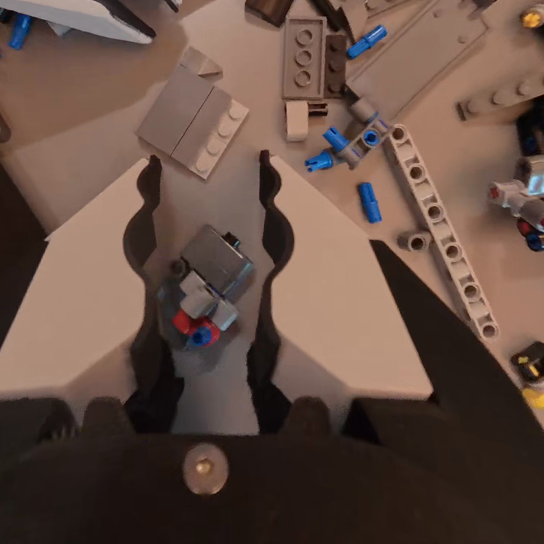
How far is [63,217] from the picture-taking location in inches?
5.71

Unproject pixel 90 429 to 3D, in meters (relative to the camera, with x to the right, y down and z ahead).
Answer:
(-0.027, 0.022, 0.059)

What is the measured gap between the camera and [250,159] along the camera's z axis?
150 millimetres

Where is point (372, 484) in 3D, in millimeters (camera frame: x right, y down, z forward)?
(11, 25, 57)

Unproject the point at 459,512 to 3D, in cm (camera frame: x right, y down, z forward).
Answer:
(2.1, 2.7, 5.6)

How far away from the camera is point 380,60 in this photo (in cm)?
14.6

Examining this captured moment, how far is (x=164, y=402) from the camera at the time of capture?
0.530 feet

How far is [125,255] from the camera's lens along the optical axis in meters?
0.085

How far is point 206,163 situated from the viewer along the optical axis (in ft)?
0.475

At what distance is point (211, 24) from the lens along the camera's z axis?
0.454 feet

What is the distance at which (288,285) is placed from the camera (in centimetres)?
8.4

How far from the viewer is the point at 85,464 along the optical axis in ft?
0.170
